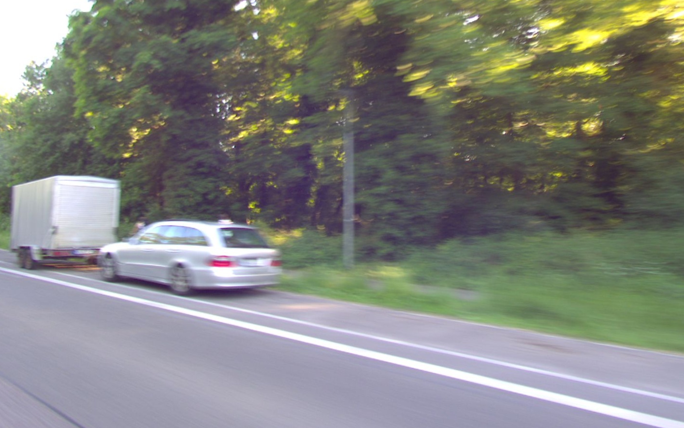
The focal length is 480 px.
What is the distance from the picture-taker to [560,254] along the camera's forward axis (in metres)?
11.8

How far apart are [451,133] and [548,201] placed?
16.4ft

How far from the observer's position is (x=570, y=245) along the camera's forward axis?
1211cm

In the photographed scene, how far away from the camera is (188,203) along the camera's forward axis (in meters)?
21.9

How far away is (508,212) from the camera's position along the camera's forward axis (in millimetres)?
16805

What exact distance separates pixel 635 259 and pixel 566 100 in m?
8.21

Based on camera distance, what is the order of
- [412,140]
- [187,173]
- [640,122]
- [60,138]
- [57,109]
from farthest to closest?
[57,109] > [60,138] > [187,173] > [640,122] > [412,140]

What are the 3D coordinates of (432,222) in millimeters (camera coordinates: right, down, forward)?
(2845, 254, 15446)

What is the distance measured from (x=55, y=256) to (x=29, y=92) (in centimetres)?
3118

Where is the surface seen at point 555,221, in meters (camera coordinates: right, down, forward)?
(7.47, 0.25, 17.38)

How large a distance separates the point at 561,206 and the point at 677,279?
337 inches

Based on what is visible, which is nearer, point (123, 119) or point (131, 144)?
point (123, 119)

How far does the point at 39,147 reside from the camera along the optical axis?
33078 mm

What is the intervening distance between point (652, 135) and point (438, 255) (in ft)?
33.7

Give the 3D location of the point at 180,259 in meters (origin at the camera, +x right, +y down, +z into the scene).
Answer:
(-3.13, 0.84, 9.18)

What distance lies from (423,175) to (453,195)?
10.5ft

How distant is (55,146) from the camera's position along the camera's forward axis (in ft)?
99.8

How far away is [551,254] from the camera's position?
11801mm

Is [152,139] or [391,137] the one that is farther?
[152,139]

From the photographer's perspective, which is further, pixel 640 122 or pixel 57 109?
pixel 57 109

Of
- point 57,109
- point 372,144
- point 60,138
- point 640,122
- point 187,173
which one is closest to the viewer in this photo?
point 372,144

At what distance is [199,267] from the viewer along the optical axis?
8.77m

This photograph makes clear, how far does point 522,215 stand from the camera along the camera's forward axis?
16.7 meters
